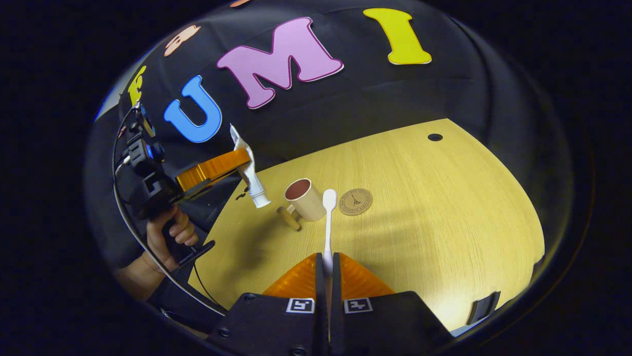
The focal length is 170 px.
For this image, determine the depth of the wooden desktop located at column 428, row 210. about 277 millimetres
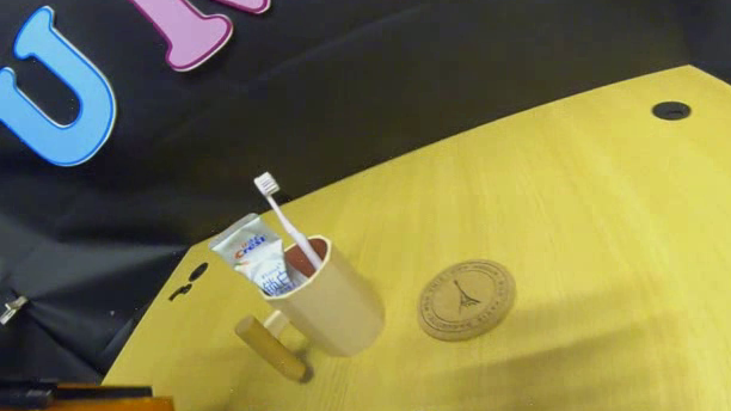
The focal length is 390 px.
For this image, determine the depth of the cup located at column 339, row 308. about 286 millimetres
